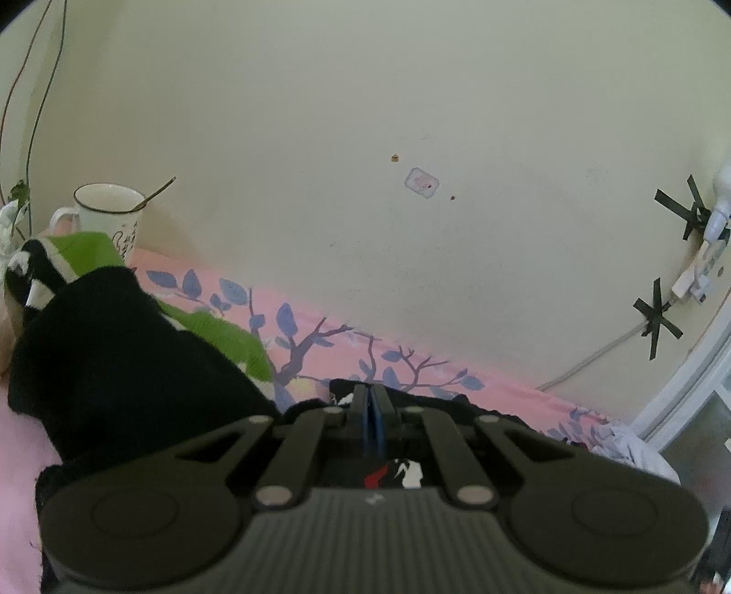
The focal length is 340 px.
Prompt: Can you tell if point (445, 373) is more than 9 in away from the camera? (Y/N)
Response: Y

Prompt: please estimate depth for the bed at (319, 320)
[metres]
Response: I'd say 0.431 m.

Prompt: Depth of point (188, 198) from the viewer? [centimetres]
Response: It's roughly 34.1 cm from the lens.

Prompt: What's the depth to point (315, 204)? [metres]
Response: I'd estimate 0.360 m.

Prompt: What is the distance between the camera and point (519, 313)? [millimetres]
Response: Around 450 mm.

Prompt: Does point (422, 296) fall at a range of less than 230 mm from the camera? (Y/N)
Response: N

